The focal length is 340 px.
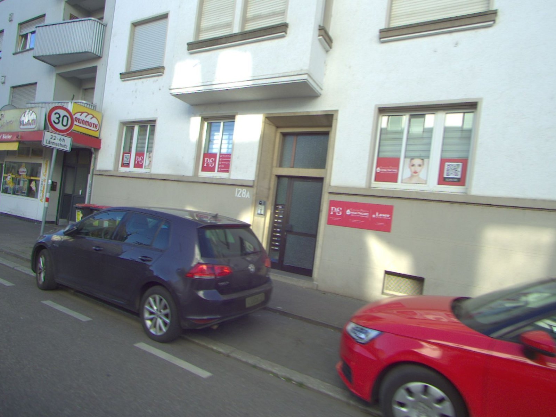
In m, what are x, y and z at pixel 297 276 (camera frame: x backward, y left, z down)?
(-8.07, -0.45, 1.54)

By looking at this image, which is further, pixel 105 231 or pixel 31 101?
pixel 31 101

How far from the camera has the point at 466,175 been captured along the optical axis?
6457mm

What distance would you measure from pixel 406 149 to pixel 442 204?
142 cm

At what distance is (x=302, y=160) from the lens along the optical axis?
27.5 ft

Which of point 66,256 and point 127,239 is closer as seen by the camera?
point 127,239

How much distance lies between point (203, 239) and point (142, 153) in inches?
336

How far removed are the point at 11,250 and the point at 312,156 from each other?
7.24 metres

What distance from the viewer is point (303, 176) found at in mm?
8130

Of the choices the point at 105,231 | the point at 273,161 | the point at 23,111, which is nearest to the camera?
the point at 105,231

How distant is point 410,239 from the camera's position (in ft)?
21.5

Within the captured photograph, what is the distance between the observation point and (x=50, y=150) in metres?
7.32

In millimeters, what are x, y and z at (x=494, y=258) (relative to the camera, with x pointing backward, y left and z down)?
(-5922, -3619, 802)

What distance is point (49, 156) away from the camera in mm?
12825

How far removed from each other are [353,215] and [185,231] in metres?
4.10

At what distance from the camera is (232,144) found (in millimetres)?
8713

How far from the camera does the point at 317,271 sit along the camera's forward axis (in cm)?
733

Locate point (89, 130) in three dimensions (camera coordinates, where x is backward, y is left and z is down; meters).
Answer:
(-11.06, 6.23, -2.48)

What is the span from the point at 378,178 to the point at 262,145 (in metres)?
2.80

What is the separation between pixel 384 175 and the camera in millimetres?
7132

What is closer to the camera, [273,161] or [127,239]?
[127,239]

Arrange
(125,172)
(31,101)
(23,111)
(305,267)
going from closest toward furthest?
(305,267) < (125,172) < (23,111) < (31,101)

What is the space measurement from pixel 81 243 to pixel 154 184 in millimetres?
5451
